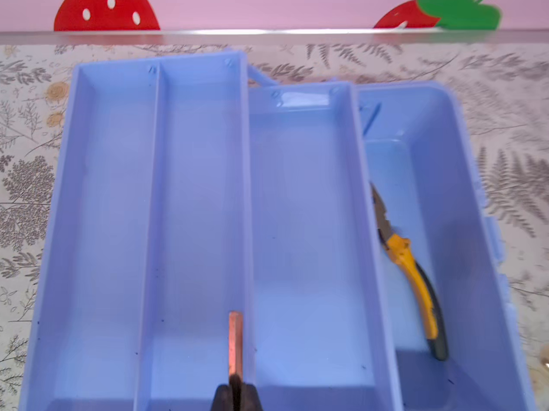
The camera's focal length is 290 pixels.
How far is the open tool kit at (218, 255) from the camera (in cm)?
19.5
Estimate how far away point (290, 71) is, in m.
0.35
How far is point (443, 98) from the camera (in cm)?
25.1
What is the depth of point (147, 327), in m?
0.17
